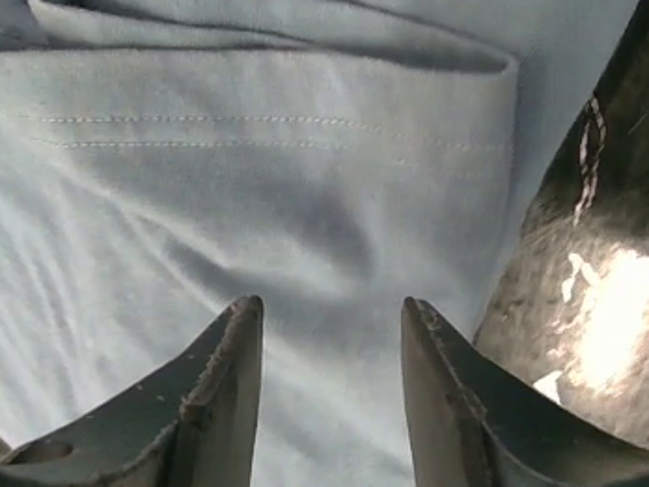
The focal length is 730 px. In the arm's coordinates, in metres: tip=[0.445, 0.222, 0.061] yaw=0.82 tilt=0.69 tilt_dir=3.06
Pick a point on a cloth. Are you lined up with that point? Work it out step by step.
Cloth: pixel (181, 191)
Going straight down, the gripper lands at: (366, 280)
Error right in the image ≈ -0.047 m
Error up in the image ≈ 0.015 m
Image right, in the arm's axes = (cos(yaw), sin(yaw)) = (cos(0.82), sin(0.82)) = (0.682, 0.731)
Image up, in the arm's axes = (-sin(yaw), cos(yaw)) = (-0.731, 0.682)
Move = error right × image right + error up × image up = -0.047 × (0.682, 0.731) + 0.015 × (-0.731, 0.682) = (-0.043, -0.024) m
Target = tip + move = (0.445, 0.222) + (-0.043, -0.024) = (0.402, 0.198) m
Length of the move = √((-0.043)² + (-0.024)²) = 0.049 m
Lined up (within 0.02 m)? 0.049 ≥ 0.02, so no
